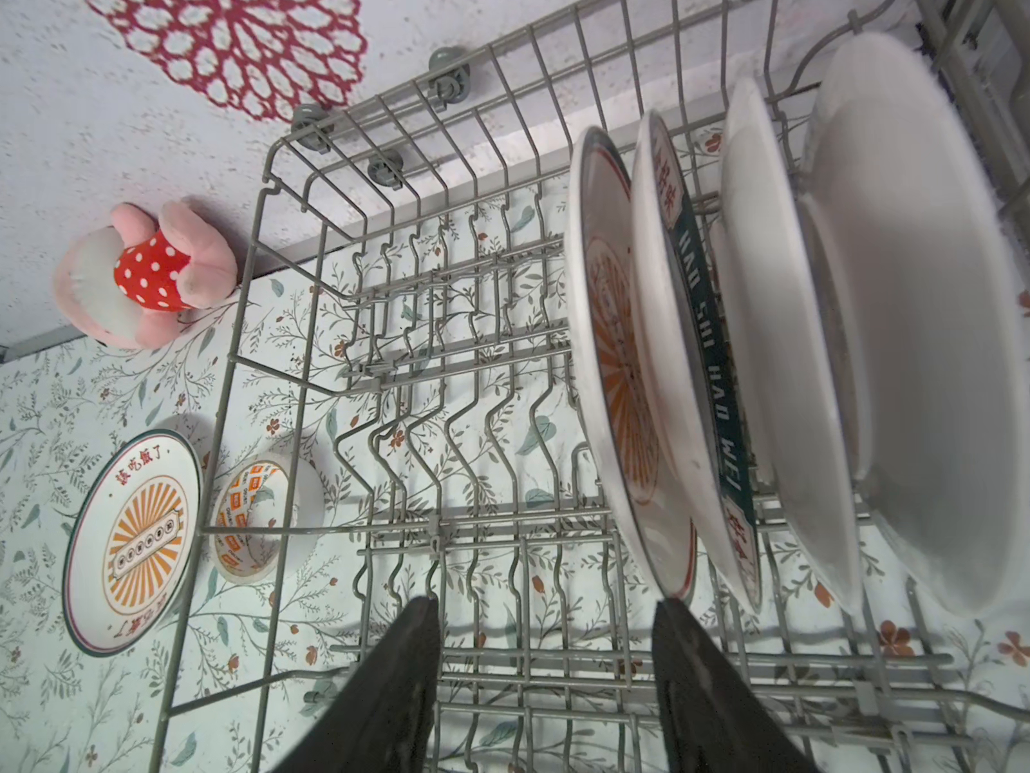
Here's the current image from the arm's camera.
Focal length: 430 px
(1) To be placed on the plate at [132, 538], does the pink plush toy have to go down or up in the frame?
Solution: Down.
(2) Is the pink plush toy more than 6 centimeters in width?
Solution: Yep.
